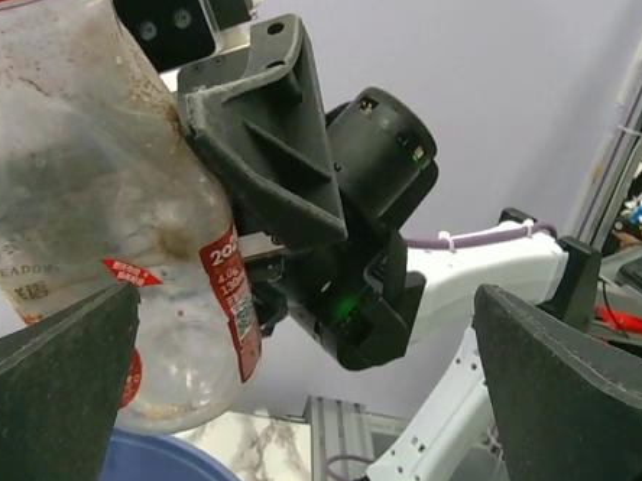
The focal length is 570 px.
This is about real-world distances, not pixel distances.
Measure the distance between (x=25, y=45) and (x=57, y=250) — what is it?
0.162ft

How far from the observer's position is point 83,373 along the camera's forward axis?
118 millimetres

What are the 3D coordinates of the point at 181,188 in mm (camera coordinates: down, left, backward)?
(-13, 34, -137)

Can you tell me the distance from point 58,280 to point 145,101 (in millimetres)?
51

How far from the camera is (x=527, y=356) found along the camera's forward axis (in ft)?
0.358

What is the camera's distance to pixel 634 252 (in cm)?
72.0

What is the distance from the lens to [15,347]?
0.101 metres

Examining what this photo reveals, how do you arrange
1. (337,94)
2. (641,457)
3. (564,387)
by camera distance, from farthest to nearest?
1. (337,94)
2. (564,387)
3. (641,457)

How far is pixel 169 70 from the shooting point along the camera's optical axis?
0.274 meters

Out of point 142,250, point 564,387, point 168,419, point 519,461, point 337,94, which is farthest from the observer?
point 337,94

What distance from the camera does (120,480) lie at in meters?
0.394

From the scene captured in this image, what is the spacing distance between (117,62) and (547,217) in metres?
0.726

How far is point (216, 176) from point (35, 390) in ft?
0.233

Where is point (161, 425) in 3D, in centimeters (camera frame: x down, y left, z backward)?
(5.3, 4.6, -16.5)

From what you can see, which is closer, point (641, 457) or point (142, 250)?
point (641, 457)

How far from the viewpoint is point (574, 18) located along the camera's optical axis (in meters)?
0.659

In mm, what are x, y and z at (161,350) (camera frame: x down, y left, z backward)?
(30, 43, -155)

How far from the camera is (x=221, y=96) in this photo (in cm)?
15.7

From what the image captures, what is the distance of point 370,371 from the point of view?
879 millimetres

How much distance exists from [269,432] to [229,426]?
0.057 m

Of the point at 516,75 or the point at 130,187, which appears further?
the point at 516,75

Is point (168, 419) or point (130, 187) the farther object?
point (168, 419)

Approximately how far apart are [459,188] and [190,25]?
1.748 feet
